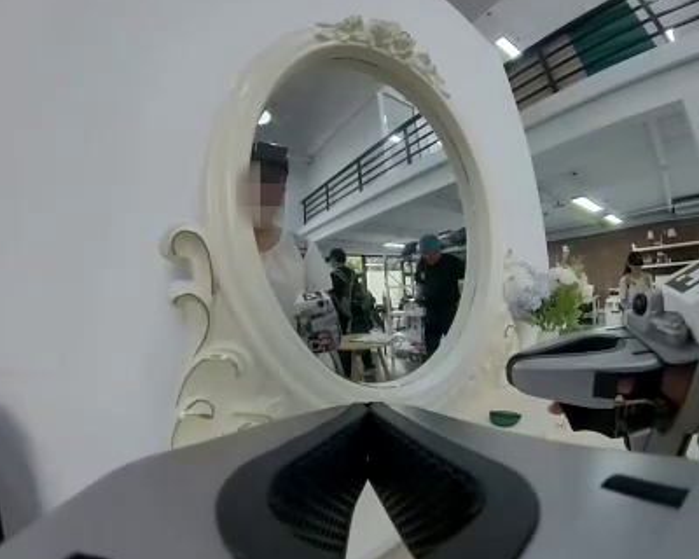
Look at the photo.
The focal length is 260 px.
depth of the spot at pixel (547, 388) (centimeters): 15
depth to the spot at pixel (177, 420) (centimeters): 23
estimated depth of the spot at pixel (526, 70) (centimeters): 224
